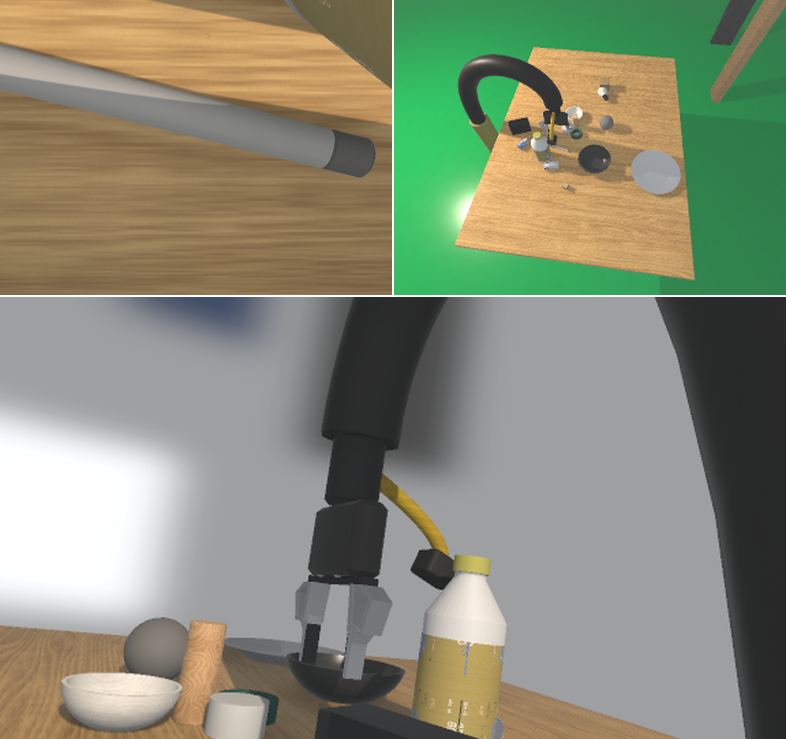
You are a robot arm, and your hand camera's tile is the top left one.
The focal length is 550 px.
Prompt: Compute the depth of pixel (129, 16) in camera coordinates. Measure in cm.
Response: 13.7 cm

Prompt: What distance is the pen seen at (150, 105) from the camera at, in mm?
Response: 136 mm

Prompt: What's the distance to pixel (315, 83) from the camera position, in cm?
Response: 14.9 cm

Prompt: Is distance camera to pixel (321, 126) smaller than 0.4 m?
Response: yep

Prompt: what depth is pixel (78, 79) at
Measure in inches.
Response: 5.2 in

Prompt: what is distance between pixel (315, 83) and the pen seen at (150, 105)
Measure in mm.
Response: 45 mm

